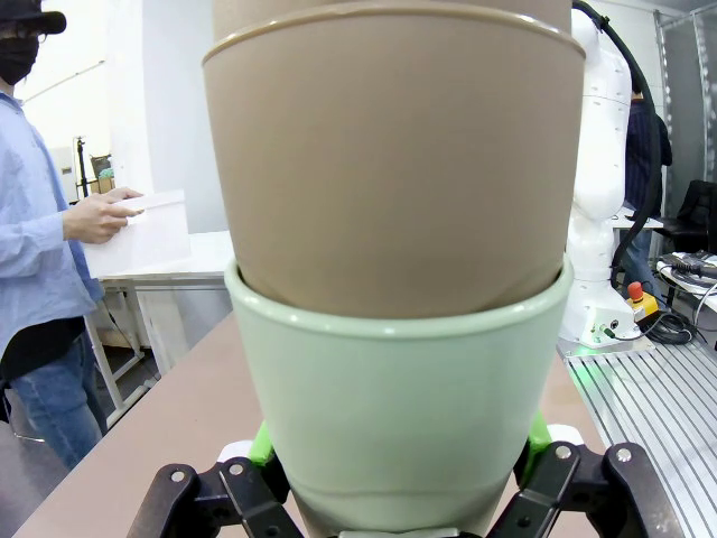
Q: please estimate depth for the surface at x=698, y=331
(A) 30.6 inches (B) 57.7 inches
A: (A) 30.6 inches
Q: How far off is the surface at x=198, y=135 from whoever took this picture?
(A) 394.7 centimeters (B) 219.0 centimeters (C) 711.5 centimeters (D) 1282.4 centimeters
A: (B) 219.0 centimeters
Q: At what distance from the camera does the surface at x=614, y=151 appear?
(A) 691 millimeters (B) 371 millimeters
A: (A) 691 millimeters
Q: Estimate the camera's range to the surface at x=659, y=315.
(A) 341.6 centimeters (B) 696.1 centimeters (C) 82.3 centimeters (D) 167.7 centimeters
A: (C) 82.3 centimeters
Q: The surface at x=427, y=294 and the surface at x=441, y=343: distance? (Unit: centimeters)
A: 0.8 centimeters.
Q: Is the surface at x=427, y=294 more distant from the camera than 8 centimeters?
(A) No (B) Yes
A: (A) No
